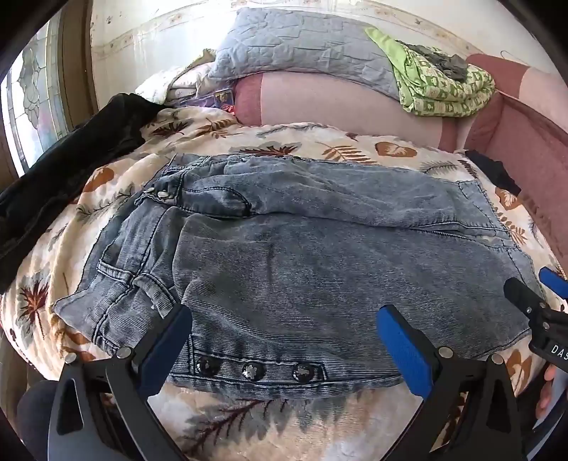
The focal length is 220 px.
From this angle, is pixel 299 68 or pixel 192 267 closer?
pixel 192 267

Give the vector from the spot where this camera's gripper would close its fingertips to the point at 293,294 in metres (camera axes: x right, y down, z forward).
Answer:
(0.009, 0.006, 0.042)

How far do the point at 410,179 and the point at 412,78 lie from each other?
38.9cm

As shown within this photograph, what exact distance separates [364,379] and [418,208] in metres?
0.23

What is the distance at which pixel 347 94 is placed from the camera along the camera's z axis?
53.2cm

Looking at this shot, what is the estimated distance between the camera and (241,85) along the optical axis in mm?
561

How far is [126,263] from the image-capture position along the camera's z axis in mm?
167

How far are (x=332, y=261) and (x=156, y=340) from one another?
167 millimetres

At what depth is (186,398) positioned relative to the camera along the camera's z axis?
0.386 ft

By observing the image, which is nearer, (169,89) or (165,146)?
(165,146)

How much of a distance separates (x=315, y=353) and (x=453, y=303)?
0.15 m

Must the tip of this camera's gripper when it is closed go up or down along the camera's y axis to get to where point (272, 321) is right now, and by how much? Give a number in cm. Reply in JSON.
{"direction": "down", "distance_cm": 2.1}

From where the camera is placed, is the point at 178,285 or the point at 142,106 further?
the point at 142,106

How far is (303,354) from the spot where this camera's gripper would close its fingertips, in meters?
0.04

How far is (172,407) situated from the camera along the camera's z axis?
11.2 cm

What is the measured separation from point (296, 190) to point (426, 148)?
589mm

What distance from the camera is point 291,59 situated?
1.558 feet

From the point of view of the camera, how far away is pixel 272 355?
132 millimetres

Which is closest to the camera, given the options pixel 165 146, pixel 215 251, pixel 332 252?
pixel 215 251

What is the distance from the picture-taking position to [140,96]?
0.48 meters

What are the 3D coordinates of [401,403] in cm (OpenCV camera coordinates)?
(9.0, 12.1, 11.4)

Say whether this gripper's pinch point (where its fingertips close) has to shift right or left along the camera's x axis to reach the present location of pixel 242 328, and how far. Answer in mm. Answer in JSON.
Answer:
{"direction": "left", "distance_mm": 27}

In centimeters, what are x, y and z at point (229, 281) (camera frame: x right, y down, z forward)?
(-4.3, 3.0, 16.9)

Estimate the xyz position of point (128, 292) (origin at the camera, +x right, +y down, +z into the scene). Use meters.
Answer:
(-0.131, 0.041, 0.148)

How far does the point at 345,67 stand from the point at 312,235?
59.5 centimetres

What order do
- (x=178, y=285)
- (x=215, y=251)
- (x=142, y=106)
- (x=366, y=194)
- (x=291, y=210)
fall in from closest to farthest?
(x=178, y=285) < (x=215, y=251) < (x=291, y=210) < (x=366, y=194) < (x=142, y=106)

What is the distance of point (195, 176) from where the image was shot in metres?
0.26
